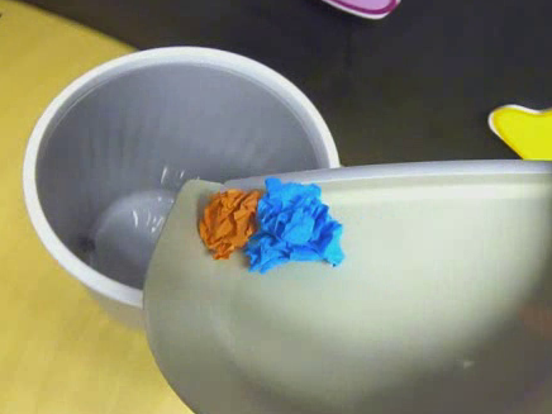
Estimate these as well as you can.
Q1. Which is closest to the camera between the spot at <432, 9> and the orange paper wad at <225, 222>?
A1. orange paper wad at <225, 222>

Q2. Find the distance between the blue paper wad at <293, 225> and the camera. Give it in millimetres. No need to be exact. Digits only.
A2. 192

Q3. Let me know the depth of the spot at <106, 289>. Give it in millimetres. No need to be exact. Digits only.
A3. 209

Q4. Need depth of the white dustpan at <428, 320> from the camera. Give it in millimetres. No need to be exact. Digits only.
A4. 160

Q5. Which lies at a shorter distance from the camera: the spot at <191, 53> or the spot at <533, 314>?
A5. spot at <533, 314>

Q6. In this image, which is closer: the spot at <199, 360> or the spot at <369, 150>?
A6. spot at <199, 360>

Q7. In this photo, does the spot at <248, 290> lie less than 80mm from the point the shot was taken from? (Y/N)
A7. N.

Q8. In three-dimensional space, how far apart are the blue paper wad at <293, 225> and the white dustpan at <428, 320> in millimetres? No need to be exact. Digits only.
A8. 80

